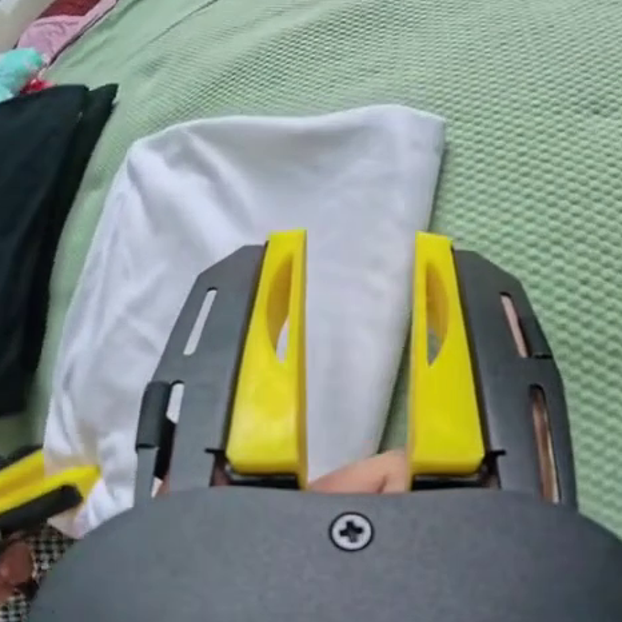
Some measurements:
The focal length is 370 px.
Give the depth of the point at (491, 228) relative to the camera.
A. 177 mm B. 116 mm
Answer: A
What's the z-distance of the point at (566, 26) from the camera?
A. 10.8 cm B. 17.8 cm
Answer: B
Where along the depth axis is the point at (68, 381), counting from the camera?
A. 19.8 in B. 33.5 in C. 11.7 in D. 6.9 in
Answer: C
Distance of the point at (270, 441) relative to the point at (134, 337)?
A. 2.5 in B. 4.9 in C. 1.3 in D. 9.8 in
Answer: D
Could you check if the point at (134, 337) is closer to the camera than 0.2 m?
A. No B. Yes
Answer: A
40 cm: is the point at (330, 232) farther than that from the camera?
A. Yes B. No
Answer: B
